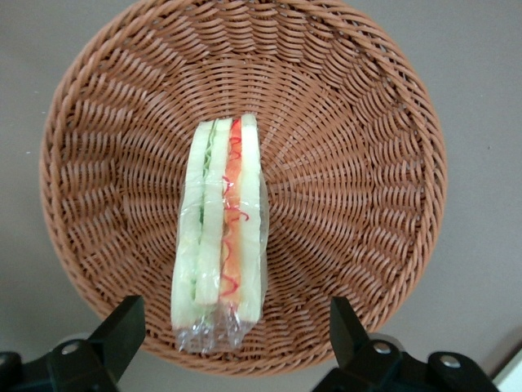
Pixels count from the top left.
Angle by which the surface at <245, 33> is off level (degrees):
64
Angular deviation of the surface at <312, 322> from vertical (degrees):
26
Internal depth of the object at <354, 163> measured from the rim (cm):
4
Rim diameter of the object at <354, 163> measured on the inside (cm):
28
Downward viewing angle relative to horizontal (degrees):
80
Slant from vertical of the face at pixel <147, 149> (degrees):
86
